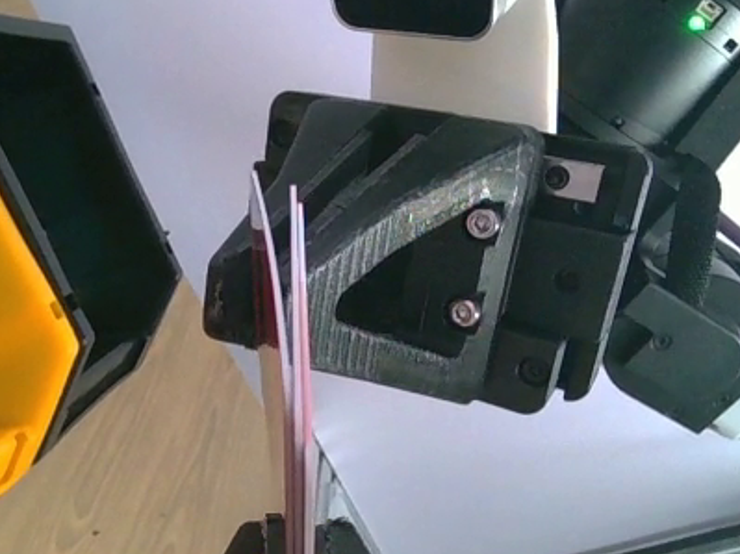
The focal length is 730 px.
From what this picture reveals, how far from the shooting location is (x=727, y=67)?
0.764 feet

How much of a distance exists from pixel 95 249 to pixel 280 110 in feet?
0.723

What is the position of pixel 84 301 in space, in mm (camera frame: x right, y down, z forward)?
(-155, 13, 380)

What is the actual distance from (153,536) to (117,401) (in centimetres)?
8.2

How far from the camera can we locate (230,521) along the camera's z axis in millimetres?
504

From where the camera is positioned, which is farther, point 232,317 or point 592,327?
point 592,327

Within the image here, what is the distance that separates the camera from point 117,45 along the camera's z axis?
548 mm

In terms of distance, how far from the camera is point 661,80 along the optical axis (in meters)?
0.231

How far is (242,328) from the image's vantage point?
130 mm

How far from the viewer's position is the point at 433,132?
16.2 cm

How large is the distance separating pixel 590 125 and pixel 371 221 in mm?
127

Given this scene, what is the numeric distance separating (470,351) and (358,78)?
431 mm

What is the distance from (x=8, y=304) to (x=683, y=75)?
0.240 metres

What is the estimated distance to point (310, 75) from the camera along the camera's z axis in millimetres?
562

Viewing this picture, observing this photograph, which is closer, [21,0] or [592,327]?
[592,327]

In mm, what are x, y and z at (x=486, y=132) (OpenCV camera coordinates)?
(25, -31, 162)

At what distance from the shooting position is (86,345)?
0.271m

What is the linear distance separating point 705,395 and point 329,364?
0.585 ft

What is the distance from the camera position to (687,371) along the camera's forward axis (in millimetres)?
258

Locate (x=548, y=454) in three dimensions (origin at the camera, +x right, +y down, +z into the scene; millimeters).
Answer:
(171, 172, 717)

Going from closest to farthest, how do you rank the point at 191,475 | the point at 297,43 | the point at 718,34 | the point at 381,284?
the point at 381,284 < the point at 718,34 < the point at 191,475 < the point at 297,43

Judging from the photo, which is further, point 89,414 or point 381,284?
point 89,414

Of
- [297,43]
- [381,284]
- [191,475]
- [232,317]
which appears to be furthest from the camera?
[297,43]
